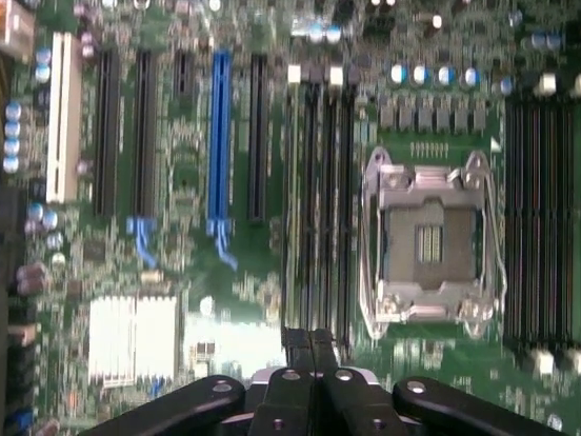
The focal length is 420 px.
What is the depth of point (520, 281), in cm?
22.9
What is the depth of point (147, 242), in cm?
22.2
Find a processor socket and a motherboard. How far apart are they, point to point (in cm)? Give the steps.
Processor socket: at (428, 215), depth ≈ 22.8 cm
Motherboard: at (339, 149), depth ≈ 22.9 cm
Difference across the image ≈ 6.1 cm
Depth difference = 22.9 - 22.8 = 0.1 cm
Straight-line distance = √(difference across the image² + depth difference²) = √(6.1² + 0.1²) = 6.1 cm
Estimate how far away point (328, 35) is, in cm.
22.3
